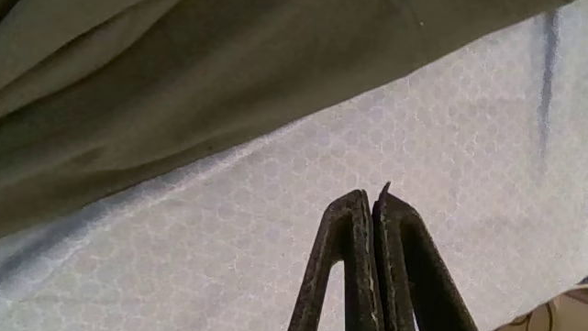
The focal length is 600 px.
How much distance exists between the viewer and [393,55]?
0.220m

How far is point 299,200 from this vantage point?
23.4 centimetres

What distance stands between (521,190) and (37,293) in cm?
24.0

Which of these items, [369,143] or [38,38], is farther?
[369,143]

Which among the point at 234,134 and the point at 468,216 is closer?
the point at 234,134

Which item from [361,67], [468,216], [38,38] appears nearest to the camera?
[38,38]

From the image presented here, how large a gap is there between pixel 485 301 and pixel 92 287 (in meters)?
0.225

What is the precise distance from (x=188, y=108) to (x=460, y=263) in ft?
0.606

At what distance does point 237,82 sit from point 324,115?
0.166ft

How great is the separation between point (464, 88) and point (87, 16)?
169 millimetres

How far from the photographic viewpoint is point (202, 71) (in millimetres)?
180

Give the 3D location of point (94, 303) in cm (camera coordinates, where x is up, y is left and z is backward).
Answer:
(-4.6, 6.6, -19.6)

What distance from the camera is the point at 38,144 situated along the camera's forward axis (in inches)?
6.25

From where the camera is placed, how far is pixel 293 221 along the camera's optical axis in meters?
0.235

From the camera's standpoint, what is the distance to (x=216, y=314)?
227 millimetres

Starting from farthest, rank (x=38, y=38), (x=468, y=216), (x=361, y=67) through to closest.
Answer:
1. (x=468, y=216)
2. (x=361, y=67)
3. (x=38, y=38)

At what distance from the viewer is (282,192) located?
22.8 cm

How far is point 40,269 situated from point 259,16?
0.101 m

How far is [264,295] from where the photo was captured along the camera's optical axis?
9.40 inches

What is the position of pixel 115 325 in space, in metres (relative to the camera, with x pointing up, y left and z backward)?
(-0.055, 0.061, -0.203)

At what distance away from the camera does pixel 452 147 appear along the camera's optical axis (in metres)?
0.277

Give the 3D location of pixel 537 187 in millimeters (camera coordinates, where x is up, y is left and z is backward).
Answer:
(-12, -133, -321)
